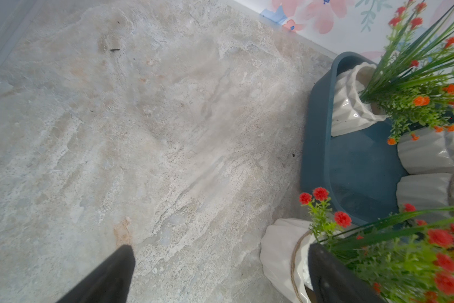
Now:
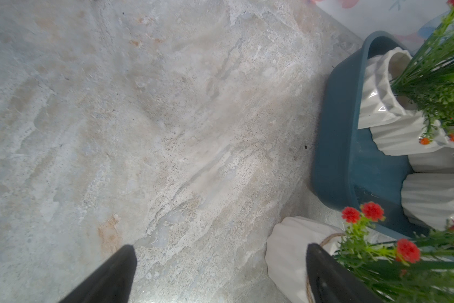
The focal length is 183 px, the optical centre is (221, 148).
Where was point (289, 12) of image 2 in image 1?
[270, 42]
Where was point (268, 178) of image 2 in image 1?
[259, 184]
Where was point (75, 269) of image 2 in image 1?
[95, 262]
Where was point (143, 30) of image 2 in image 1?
[149, 69]
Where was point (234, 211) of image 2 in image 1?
[228, 214]
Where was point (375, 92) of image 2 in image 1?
[347, 101]
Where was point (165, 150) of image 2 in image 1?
[168, 163]
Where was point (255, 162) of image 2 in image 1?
[246, 170]
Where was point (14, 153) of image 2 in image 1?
[53, 169]
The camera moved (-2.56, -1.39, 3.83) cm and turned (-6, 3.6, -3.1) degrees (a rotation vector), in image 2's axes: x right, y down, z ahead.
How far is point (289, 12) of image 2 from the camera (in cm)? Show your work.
Same point in image 1: (270, 42)
Lens distortion: small, but non-square pixels can throw off triangulation
Estimated depth: about 29.3 cm
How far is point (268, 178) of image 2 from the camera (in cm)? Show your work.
Same point in image 1: (259, 184)
Lens distortion: small
Corrected for the turn = (259, 184) rotated by (6, -3.6, 3.1) degrees = (245, 166)
Disparity in x = 245 - 268 = -23 px
Pixels from centre = 245 - 221 = 24 px
Depth = (focal length * move right - pixels from centre * move ahead) / disparity = (183 * (-2.56) - 24 * 3.83) / (-23) = (-468.48 - 91.92) / (-23) = -560.4 / (-23) = 24.4 cm
